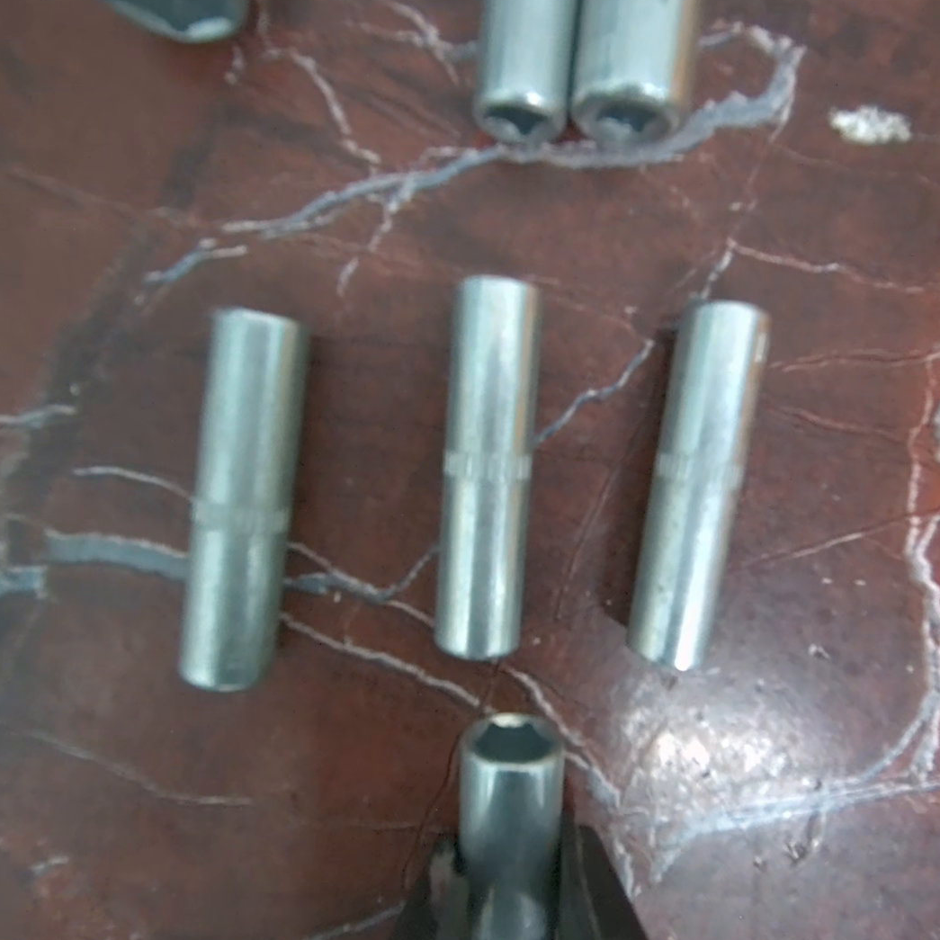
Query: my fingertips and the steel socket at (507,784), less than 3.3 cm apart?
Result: Yes.
